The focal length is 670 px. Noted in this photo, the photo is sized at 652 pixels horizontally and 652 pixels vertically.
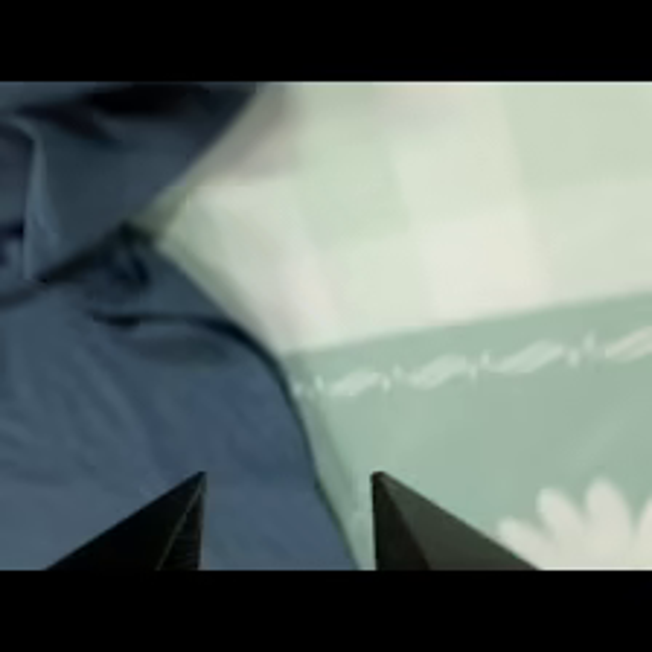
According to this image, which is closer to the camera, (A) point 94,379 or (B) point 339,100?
(B) point 339,100

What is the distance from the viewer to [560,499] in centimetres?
26.9

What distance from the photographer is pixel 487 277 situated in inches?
9.82

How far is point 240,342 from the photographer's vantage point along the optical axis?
1.006 ft

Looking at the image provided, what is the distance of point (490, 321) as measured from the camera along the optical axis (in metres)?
0.26

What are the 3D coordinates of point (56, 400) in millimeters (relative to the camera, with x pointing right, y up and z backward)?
(-128, -21, -377)

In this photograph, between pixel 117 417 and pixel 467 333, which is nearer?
pixel 467 333

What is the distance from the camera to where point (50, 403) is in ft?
1.24

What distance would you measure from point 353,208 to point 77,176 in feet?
0.41

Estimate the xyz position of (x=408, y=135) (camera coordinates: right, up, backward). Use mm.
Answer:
(46, 82, -242)

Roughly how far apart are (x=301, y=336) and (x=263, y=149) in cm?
8.0

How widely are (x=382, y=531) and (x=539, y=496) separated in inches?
4.71

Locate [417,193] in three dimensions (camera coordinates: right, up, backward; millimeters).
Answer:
(50, 63, -249)

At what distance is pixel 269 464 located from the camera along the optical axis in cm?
32.5

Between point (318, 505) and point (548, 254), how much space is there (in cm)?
15.6

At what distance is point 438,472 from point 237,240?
133 mm

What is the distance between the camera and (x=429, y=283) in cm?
26.0

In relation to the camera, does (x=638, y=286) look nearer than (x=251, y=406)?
Yes

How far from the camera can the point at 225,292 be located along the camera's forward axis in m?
0.30

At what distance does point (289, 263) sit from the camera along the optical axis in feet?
0.93

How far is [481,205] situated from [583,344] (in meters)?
0.06
